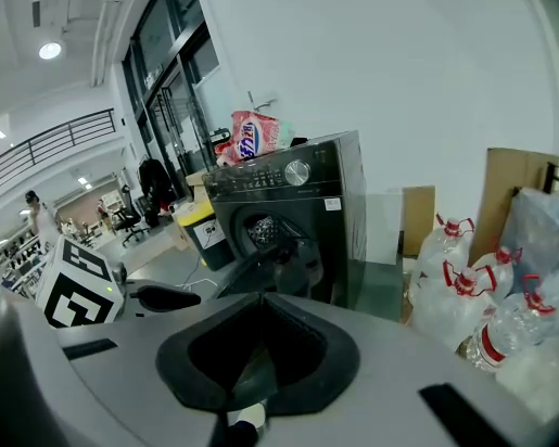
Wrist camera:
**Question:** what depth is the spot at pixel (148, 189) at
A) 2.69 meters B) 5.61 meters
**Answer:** A

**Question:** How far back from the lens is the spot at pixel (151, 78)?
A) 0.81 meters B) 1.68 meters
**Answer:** B

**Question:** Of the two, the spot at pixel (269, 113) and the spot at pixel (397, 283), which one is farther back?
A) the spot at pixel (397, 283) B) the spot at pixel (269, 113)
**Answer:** B

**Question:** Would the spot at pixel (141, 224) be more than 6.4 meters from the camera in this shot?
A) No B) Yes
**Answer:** A

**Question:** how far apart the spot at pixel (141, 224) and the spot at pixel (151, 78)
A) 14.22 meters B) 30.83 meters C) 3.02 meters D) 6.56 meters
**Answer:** C

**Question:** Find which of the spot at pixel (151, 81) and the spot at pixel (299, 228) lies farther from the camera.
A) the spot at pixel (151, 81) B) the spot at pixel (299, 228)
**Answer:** A

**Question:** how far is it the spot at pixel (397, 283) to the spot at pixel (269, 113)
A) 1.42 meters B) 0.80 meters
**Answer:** A

